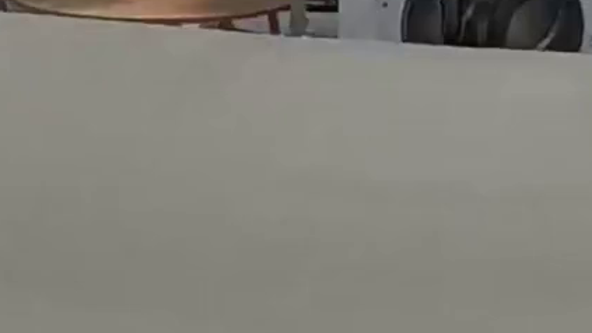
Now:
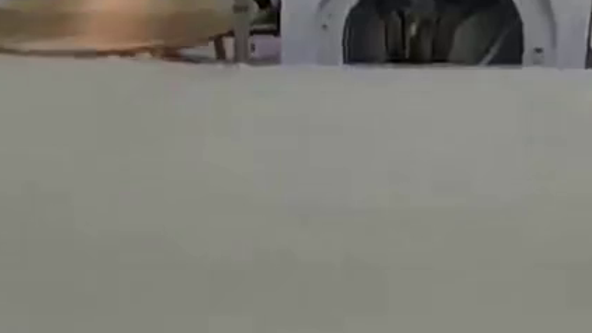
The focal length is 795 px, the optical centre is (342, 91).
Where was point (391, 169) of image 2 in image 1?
[455, 150]
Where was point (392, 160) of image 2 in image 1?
[456, 140]
